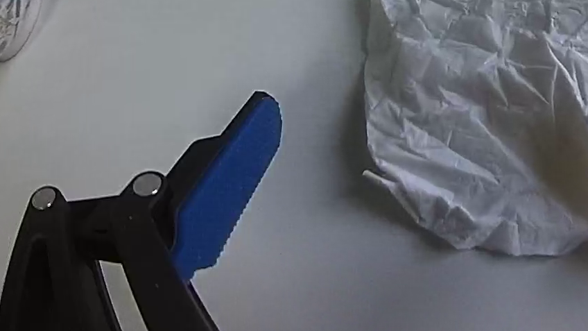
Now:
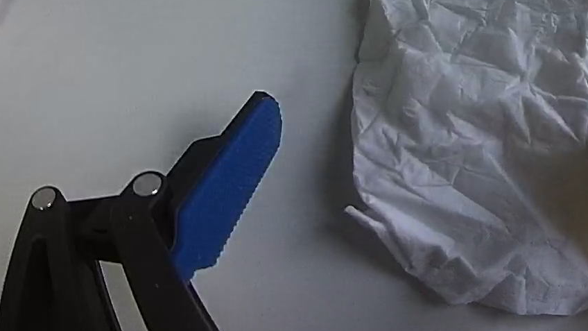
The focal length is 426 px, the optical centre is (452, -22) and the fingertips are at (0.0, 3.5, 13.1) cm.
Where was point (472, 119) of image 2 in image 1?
[458, 89]
